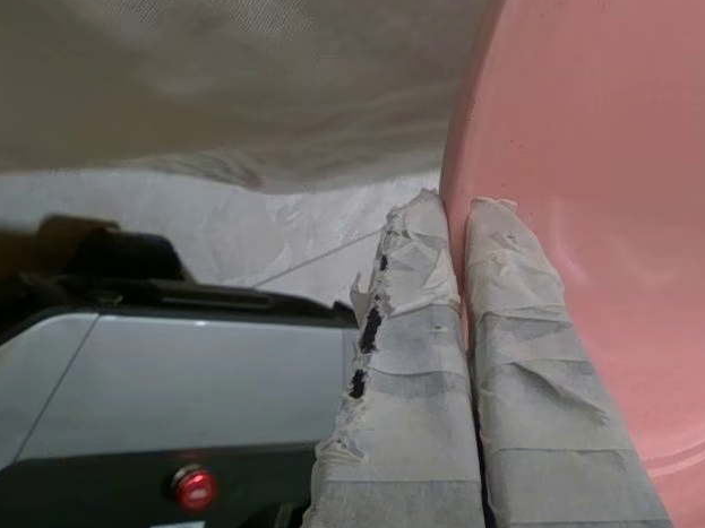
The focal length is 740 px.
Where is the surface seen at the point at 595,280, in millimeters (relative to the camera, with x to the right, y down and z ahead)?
(62, 4, 183)

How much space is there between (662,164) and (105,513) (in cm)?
41.6

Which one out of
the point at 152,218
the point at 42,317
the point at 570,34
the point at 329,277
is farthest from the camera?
the point at 329,277

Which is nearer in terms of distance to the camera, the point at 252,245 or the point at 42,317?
the point at 42,317

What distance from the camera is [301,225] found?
79.5 centimetres

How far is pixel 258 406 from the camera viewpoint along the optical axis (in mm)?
514

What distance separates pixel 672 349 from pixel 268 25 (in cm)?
14.2

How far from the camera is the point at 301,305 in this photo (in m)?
0.551

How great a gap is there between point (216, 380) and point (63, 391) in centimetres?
9.6

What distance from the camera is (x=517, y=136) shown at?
0.156 m

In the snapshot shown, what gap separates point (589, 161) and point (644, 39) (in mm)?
30

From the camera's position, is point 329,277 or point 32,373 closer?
point 32,373

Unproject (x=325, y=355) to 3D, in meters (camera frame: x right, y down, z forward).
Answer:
(-0.019, 0.066, 0.532)

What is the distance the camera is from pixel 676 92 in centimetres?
17.6

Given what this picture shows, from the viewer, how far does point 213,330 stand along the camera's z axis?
47.3 cm

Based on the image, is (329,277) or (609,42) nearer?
(609,42)

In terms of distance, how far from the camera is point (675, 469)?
19.6 centimetres

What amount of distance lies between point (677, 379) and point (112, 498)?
1.249ft

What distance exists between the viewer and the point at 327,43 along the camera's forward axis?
21.1 cm

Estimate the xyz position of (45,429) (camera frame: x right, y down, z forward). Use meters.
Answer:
(-0.174, 0.094, 0.429)

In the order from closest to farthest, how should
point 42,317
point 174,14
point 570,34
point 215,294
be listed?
1. point 570,34
2. point 174,14
3. point 42,317
4. point 215,294

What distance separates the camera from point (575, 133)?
166 millimetres

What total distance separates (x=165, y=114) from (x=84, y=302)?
219 mm
